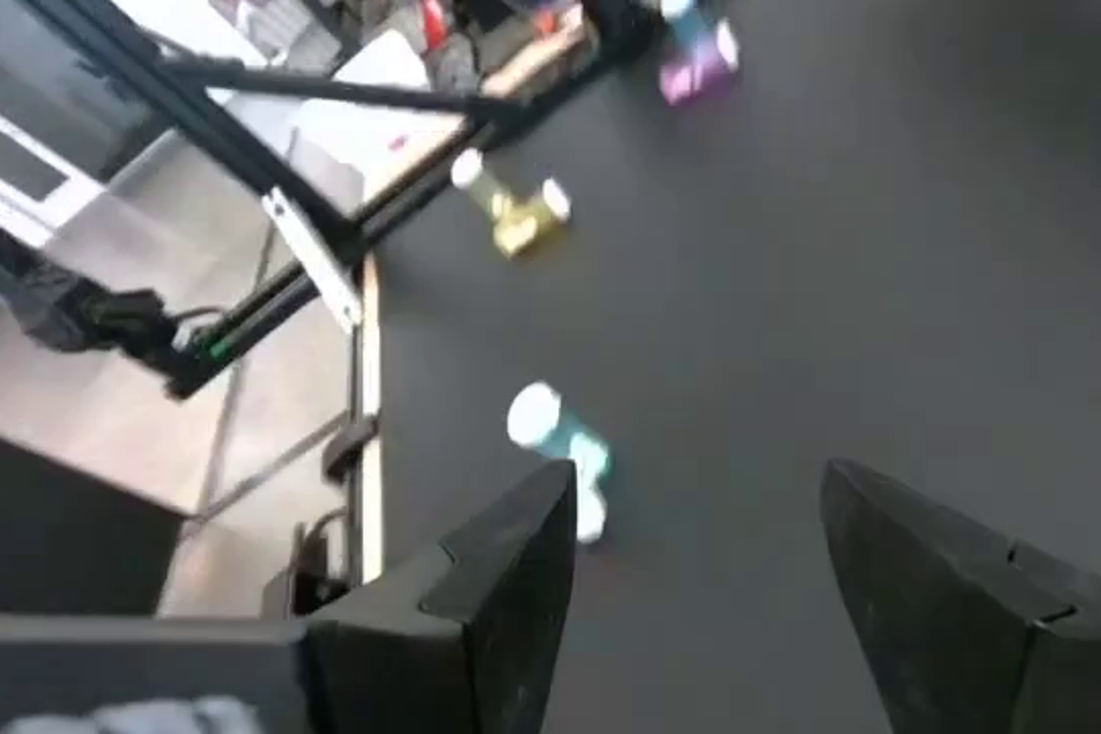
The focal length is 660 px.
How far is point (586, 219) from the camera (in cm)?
51.4
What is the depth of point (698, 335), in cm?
38.5
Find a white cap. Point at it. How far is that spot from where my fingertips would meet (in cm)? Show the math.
Where the fingertips would meet: pixel (698, 483), depth ~ 10.9 cm
White cap: pixel (535, 408), depth ~ 33.2 cm
Ahead = object depth - fingertip depth = 33.2 - 10.9 = 22.3 cm
Right of the fingertips ~ -6.1 cm
Down from the fingertips ~ 0.0 cm
Total distance = sqrt(ahead**2 + right**2 + down**2) = sqrt(22.3**2 + (-6.1)**2 + 0.0**2) = 23.1 cm
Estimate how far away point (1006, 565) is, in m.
0.067
